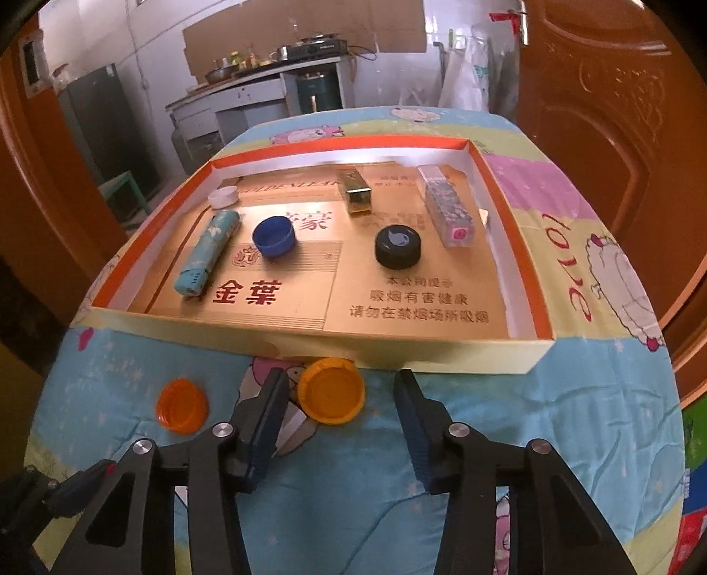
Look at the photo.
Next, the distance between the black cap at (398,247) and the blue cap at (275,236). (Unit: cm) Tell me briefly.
roughly 8.7 centimeters
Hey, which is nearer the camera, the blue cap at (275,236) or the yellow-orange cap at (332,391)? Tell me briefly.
The yellow-orange cap is closer.
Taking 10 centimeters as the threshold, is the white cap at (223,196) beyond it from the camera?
Yep.
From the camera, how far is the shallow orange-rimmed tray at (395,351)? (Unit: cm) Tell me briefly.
Looks like 11.6 centimeters.
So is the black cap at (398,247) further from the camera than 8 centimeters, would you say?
Yep.
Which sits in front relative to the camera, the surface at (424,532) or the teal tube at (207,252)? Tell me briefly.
The surface at (424,532) sits closer.
